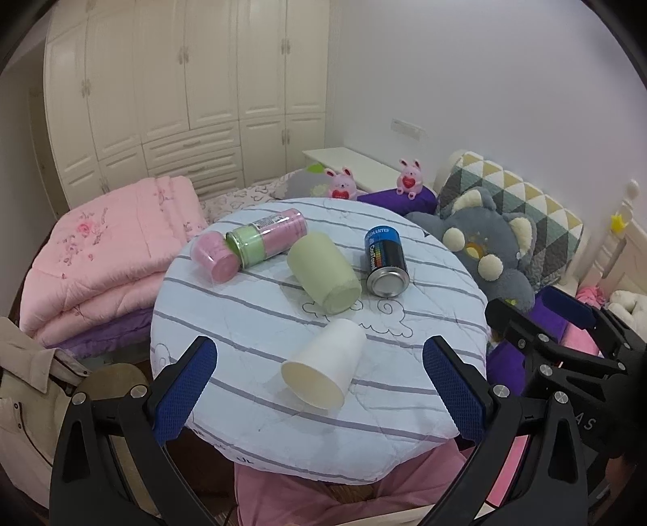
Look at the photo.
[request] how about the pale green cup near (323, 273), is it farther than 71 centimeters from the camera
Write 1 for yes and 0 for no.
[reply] 0
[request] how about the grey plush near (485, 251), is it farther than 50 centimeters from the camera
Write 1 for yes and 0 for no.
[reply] 1
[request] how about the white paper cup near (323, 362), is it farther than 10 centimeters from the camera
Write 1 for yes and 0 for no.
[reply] 1
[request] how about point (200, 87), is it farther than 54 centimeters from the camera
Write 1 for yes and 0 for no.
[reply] 1
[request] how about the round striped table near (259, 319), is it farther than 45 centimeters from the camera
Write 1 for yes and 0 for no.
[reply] 0
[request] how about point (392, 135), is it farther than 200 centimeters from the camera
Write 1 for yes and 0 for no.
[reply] 0
